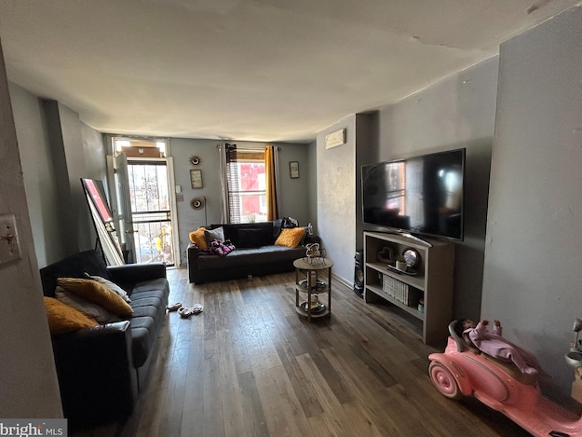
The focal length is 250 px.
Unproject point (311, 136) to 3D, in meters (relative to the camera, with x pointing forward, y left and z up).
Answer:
(4.42, -0.36, 1.44)

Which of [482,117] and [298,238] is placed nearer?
[482,117]

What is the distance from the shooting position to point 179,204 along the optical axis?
14.8 ft

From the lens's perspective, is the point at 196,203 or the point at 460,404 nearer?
the point at 460,404

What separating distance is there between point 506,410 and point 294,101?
9.20 ft

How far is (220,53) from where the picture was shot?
1663 mm

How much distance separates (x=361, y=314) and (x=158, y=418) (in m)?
1.94

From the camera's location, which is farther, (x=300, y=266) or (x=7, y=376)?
(x=300, y=266)

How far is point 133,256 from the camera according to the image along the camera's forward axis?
3.83 metres

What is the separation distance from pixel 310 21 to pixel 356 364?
7.47 feet

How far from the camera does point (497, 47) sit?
168cm

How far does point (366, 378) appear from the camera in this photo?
176cm

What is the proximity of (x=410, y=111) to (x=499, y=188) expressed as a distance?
1315 mm

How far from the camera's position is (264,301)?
302 cm

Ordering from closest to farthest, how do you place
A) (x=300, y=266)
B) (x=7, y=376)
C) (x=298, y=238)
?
(x=7, y=376) < (x=300, y=266) < (x=298, y=238)

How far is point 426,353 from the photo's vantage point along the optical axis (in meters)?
2.02

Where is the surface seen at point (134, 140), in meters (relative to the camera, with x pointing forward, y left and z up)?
(4.17, 2.58, 1.29)

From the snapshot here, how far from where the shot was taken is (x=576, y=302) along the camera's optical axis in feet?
4.34

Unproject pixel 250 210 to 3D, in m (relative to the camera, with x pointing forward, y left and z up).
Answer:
(5.01, 0.81, 0.16)

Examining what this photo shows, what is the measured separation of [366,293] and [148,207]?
3840 millimetres

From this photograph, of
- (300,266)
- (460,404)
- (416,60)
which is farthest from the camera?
(300,266)

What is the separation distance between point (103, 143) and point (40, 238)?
2.31 metres

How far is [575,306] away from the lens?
1327mm
